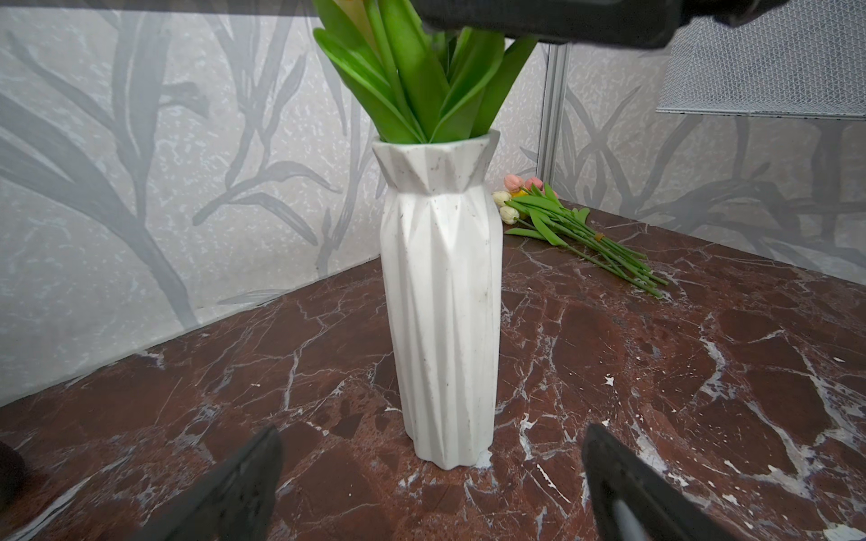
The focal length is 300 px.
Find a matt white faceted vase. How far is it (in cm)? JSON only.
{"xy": [440, 237], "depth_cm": 16.0}
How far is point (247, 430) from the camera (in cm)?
29.9
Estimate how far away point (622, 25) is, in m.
0.09
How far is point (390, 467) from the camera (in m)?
0.26
